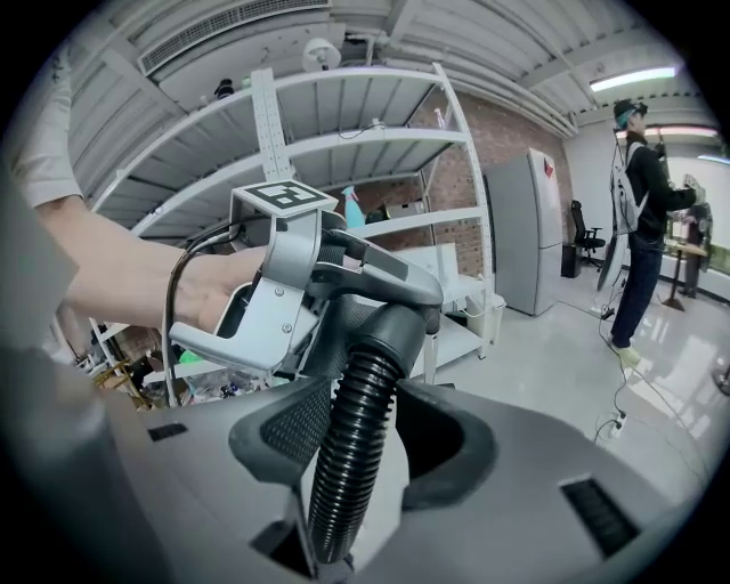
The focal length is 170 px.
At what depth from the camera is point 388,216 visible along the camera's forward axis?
0.738 meters

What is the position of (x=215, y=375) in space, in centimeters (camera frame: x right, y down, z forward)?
(-132.1, 70.7, 119.3)

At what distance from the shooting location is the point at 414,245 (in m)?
1.444

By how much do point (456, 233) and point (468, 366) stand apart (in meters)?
1.203

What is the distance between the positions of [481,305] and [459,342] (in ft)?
0.980

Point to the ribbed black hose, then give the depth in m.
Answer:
(349, 451), 0.086 m

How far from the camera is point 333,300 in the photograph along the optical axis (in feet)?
0.458

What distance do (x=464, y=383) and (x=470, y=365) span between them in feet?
0.596

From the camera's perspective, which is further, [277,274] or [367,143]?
[367,143]

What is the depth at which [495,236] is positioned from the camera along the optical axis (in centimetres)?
148.7

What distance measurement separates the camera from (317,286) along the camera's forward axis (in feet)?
0.409

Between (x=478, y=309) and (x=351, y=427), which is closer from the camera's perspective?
(x=351, y=427)

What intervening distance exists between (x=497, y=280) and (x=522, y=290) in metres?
0.321

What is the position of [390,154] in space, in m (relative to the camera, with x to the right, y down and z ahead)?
(0.167, -0.827, 0.824)

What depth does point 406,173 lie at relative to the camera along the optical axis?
1.151m

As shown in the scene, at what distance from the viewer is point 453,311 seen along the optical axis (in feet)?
5.100

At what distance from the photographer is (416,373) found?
99.1 cm

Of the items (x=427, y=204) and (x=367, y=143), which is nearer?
(x=367, y=143)
